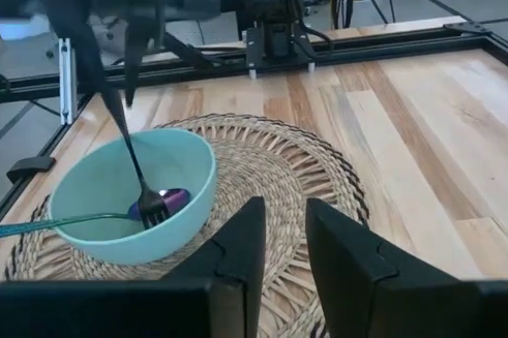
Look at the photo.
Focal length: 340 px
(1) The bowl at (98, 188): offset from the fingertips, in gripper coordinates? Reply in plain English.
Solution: It's 6.6 in left, 3.7 in down and 8.0 in forward.
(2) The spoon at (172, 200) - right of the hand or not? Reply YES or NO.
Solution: NO
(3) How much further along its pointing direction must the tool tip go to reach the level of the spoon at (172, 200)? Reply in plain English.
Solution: The spoon at (172, 200): 7.8 in.
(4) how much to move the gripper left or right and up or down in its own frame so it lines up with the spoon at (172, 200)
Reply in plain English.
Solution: Move 3.7 in left and 4.1 in down.
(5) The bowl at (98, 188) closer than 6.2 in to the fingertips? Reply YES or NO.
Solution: NO
